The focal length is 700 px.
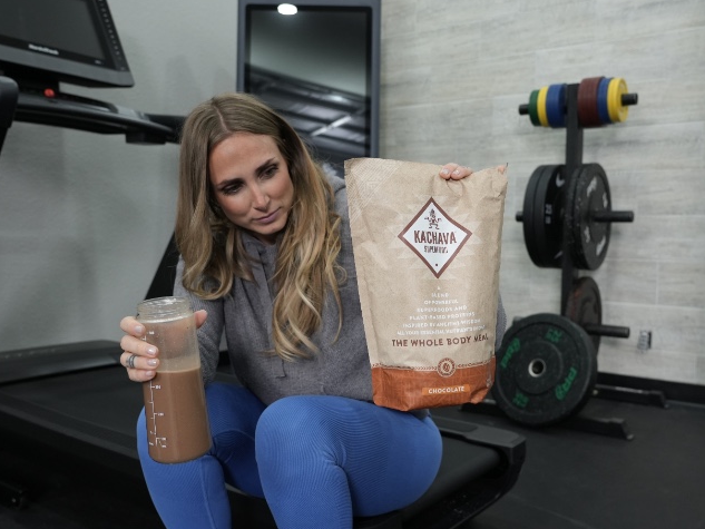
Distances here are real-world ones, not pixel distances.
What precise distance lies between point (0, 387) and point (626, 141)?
8.25ft

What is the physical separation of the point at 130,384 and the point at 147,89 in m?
1.49

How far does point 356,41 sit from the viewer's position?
10.4 feet

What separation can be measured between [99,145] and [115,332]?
810 mm

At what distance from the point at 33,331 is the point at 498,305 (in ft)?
7.30

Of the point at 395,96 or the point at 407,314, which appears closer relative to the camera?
the point at 407,314

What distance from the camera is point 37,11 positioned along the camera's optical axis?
7.53 feet

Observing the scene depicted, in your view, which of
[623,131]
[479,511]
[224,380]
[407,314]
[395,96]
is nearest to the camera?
[407,314]

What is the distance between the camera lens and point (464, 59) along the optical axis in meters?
3.29

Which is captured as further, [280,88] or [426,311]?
[280,88]

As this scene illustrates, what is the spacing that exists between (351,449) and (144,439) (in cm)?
35

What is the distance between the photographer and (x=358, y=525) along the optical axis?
45.9 inches

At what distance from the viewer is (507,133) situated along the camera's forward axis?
3187 millimetres

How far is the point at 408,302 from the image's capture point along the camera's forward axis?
3.45ft

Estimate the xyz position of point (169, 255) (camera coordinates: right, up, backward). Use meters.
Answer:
(-0.64, 0.03, -2.46)

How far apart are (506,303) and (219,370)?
1341mm

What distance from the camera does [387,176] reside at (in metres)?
1.07

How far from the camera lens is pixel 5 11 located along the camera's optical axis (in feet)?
7.12

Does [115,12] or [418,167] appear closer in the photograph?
[418,167]

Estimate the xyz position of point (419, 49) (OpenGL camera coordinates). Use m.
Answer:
(0.33, 1.06, -3.44)

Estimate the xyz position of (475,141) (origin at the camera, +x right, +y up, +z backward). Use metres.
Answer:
(0.58, 0.58, -3.29)

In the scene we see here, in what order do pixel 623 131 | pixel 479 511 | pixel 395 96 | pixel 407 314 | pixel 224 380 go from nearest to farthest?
1. pixel 407 314
2. pixel 479 511
3. pixel 224 380
4. pixel 623 131
5. pixel 395 96

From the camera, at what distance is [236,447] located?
1.26 m
